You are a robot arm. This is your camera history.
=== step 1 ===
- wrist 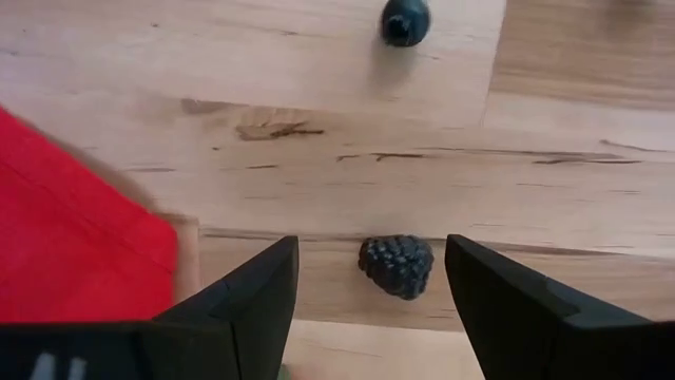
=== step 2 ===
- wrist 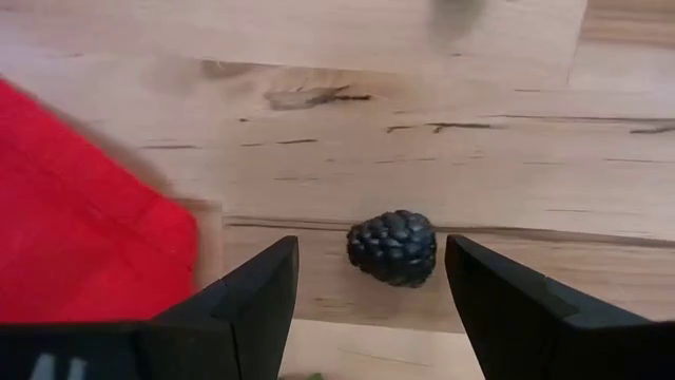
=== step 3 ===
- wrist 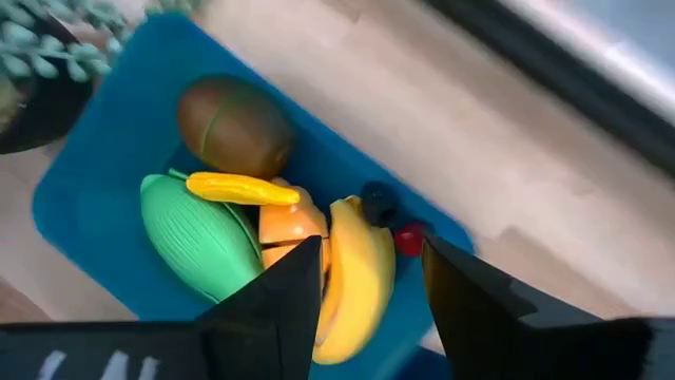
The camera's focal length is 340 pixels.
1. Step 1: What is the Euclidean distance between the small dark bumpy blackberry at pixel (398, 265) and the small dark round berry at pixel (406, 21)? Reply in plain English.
Close to 0.078 m.
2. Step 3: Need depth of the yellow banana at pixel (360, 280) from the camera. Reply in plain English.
That's 0.183 m.
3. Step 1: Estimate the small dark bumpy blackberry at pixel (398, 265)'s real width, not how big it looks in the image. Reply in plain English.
0.026 m or so.
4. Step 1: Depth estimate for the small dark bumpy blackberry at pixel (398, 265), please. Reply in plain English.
Looks like 0.118 m.
